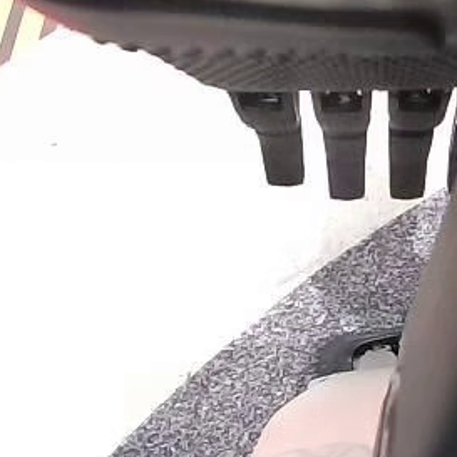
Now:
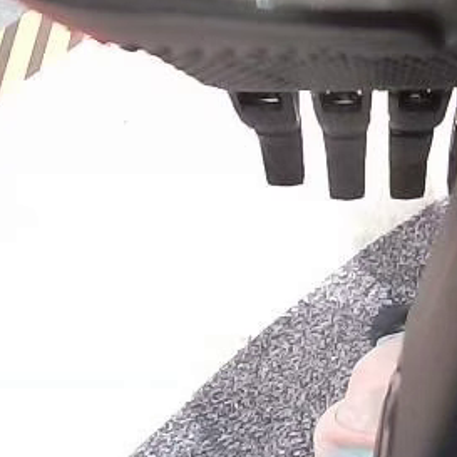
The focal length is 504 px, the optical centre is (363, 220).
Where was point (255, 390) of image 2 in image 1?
[194, 432]
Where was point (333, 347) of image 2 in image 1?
[279, 381]
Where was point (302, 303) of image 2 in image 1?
[245, 335]
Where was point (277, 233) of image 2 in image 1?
[218, 261]
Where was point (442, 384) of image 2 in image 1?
on the gripper
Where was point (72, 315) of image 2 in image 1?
out of view
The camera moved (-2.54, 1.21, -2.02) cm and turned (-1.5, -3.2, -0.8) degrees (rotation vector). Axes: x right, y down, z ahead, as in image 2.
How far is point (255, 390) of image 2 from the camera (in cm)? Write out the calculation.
Same point in image 1: (194, 432)
Lens distortion: small
With the camera's turn undone = (194, 432) rotated by (1.5, 3.2, 0.8) degrees = (224, 411)
Disparity in x = 224 - 255 = -31 px
Pixels from centre = 224 - 363 = -139 px
Depth = (focal length × move right - pixels from centre × move ahead) / disparity = (504 × (-2.54) - (-139) × (-2.02)) / (-31) = (-1280.16 - 280.78) / (-31) = -1560.94 / (-31) = 50.4 cm
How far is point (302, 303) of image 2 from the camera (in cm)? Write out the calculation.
Same point in image 1: (245, 335)
Lens distortion: small
With the camera's turn undone = (245, 335) rotated by (1.5, 3.2, 0.8) degrees = (273, 319)
Disparity in x = 273 - 302 = -29 px
Pixels from centre = 273 - 363 = -90 px
Depth = (focal length × move right - pixels from centre × move ahead) / disparity = (504 × (-2.54) - (-90) × (-2.02)) / (-29) = (-1280.16 - 181.8) / (-29) = -1461.96 / (-29) = 50.4 cm
